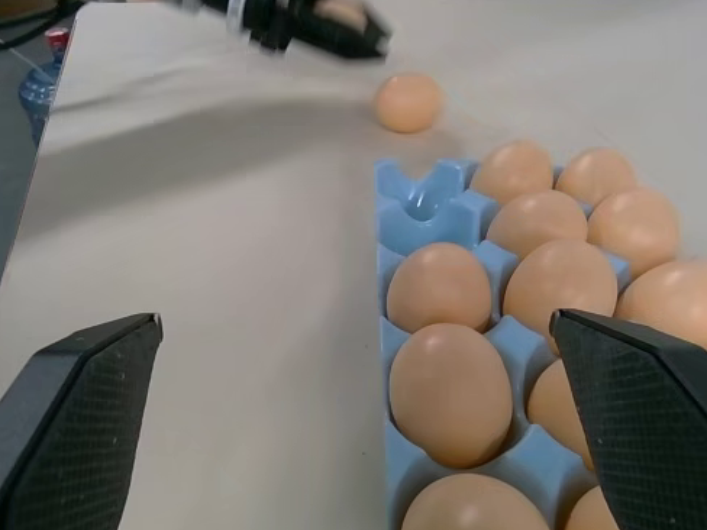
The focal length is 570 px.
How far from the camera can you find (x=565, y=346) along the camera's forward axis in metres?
0.100

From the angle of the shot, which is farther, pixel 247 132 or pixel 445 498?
pixel 247 132

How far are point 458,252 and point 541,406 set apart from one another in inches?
2.68

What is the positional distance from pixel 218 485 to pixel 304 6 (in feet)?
1.057

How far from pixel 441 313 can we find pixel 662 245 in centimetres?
12.0

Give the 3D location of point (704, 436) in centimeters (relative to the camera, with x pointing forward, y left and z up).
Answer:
(6.6, -4.0, -2.0)

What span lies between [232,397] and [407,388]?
0.077 meters

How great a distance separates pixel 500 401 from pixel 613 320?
10.8cm

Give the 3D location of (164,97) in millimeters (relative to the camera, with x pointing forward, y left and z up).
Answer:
(465, 155, 137)

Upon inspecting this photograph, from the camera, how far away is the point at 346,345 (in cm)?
26.1

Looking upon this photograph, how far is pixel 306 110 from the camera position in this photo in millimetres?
456

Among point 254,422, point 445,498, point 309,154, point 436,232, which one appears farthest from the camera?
point 309,154

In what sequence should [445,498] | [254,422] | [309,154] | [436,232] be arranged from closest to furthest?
[445,498] → [254,422] → [436,232] → [309,154]

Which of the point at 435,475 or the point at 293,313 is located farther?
the point at 293,313

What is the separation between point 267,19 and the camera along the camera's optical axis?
0.396 metres

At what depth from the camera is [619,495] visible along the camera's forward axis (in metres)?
0.082

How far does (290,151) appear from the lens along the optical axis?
1.322 feet

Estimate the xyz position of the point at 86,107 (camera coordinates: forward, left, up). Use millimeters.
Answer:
(445, 211, 124)

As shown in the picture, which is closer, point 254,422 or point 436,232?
point 254,422

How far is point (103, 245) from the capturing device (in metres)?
0.312

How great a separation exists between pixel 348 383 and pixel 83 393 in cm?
18.1

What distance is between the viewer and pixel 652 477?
0.245ft

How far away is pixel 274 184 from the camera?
0.366 m
